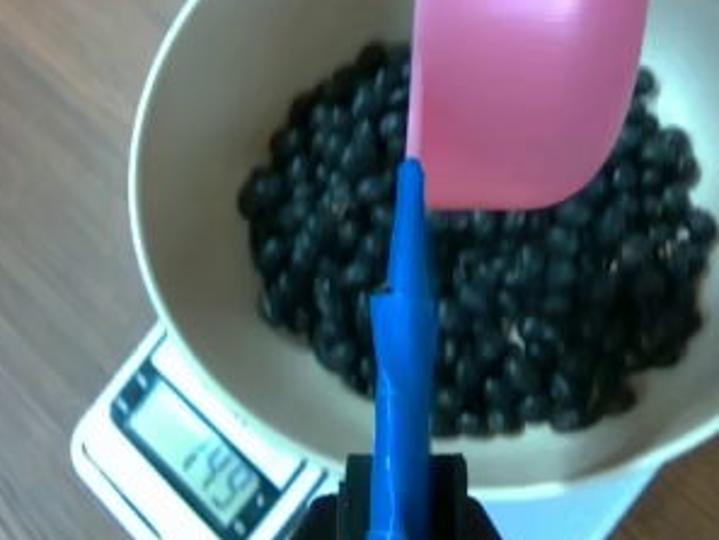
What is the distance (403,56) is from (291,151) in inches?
1.85

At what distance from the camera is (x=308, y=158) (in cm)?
22.9

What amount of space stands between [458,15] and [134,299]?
0.734 feet

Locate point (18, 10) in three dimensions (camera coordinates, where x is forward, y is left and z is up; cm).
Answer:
(36.8, 15.8, 12.0)

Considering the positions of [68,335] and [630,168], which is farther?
[68,335]

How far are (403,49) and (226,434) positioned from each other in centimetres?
13.4

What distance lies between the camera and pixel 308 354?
0.222m

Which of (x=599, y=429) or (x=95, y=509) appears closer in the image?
(x=599, y=429)

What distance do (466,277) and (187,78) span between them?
91 mm

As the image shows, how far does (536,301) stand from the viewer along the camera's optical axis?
8.28 inches

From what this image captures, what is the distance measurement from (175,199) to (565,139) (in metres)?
0.116

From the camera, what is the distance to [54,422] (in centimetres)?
29.4

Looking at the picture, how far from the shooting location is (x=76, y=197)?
1.065 ft

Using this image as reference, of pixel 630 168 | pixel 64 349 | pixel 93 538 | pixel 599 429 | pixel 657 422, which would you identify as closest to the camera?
pixel 657 422

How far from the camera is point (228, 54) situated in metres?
0.216

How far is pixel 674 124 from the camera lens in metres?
0.222

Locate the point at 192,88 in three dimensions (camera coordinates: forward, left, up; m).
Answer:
(0.209, 0.044, 0.048)

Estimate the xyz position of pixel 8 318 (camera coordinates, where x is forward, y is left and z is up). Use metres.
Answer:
(0.314, 0.136, -0.019)

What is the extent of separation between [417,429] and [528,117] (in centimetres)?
5.4

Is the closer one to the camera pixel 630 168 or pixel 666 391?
pixel 666 391

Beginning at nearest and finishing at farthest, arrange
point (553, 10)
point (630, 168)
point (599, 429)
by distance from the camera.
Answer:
point (553, 10)
point (599, 429)
point (630, 168)

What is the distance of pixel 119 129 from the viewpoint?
330 millimetres

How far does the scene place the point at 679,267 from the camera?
20.6cm
